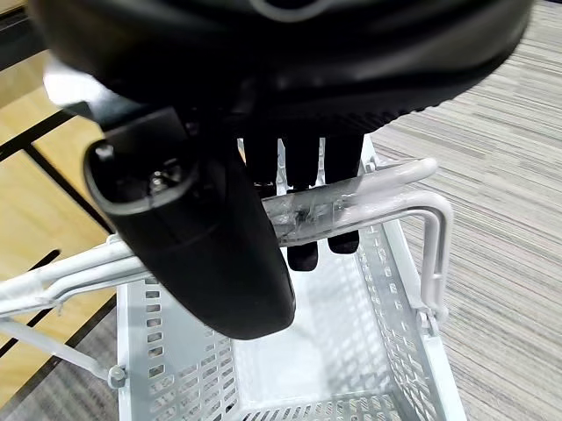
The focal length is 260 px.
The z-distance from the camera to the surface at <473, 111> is 1007 millimetres.
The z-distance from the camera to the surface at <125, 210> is 51 millimetres.
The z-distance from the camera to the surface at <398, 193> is 95 millimetres.
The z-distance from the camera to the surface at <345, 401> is 332 millimetres.
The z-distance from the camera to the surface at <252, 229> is 64 millimetres.
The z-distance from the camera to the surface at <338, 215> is 95 millimetres.
